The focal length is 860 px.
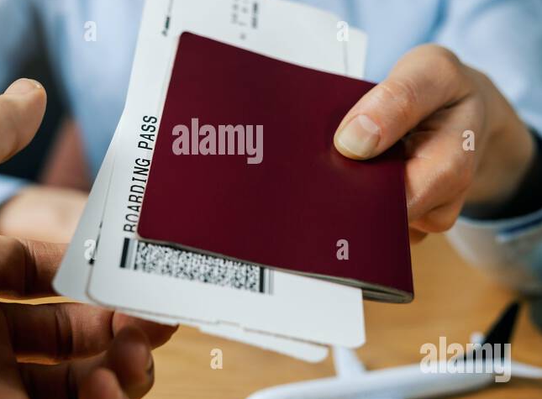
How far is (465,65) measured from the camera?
1.79 feet

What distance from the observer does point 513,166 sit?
68 cm

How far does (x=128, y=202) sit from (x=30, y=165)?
3.41 ft

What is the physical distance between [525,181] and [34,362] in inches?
17.3

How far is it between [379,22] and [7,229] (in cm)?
53

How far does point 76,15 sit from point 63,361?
2.28 feet

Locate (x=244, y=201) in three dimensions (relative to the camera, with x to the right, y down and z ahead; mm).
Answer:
(-13, 1, 412)

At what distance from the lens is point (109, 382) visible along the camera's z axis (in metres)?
0.36

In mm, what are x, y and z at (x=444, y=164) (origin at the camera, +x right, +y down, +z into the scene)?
(96, -20, 481)

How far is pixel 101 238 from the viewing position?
0.38 metres

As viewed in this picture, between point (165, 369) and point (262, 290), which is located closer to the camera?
point (262, 290)

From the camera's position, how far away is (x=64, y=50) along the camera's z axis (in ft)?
3.58

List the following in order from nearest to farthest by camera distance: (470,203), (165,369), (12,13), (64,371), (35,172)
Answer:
(64,371) → (165,369) → (470,203) → (12,13) → (35,172)

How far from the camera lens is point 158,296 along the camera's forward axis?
36 cm

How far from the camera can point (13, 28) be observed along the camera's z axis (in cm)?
106

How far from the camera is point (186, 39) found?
48cm

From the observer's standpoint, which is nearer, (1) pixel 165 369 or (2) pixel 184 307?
(2) pixel 184 307

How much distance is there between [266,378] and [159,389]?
69mm

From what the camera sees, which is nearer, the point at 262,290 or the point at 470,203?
the point at 262,290

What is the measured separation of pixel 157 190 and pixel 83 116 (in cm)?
72

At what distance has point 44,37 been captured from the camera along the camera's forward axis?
1.15 m

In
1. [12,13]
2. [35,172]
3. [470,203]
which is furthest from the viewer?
[35,172]

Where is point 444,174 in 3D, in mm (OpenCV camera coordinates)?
(95, -14, 478)
